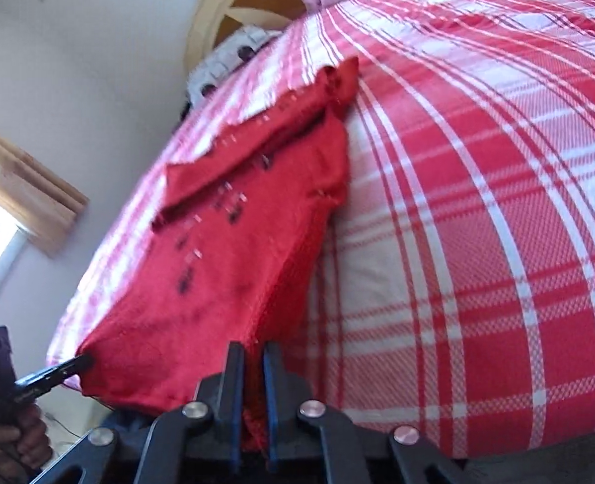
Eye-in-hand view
What distance separates pixel <388, 427> from the camera, in inches? 5
What distance separates pixel <376, 300> from the camera, in inches? 6
What distance separates pixel <126, 177> from the camera, in inches? 72
What distance separates pixel <246, 152> from the camera, in inches? 15
What distance separates pixel <352, 139> from the camera, in inches? 11
Please compute the straight-line distance between pixel <352, 139> and pixel <301, 454>. [inches] 10
4 inches — is pixel <301, 454> closer than that to the camera? Yep
